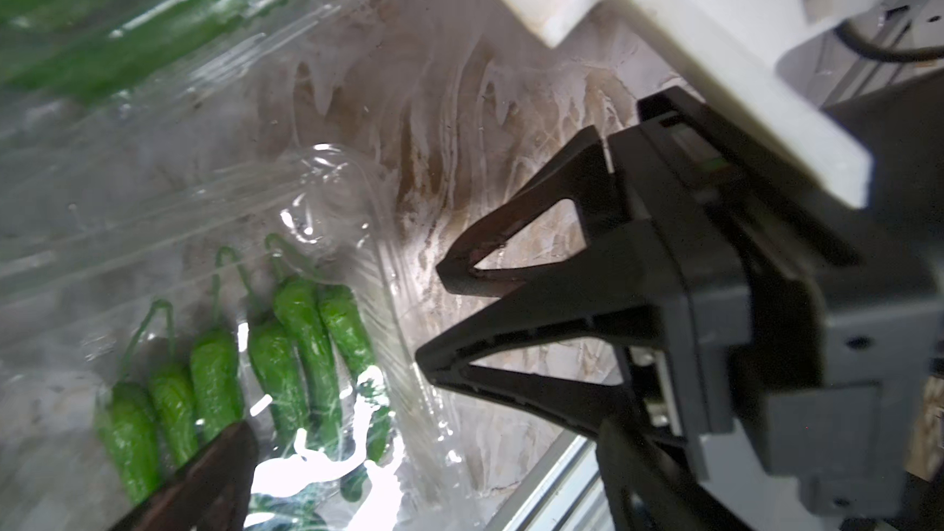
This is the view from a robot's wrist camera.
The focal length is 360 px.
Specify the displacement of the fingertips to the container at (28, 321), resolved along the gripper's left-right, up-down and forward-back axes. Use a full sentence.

Relative to the gripper's fingertips, the container at (28, 321) is positioned 14.2 cm left, 0.3 cm up and 3.9 cm forward.

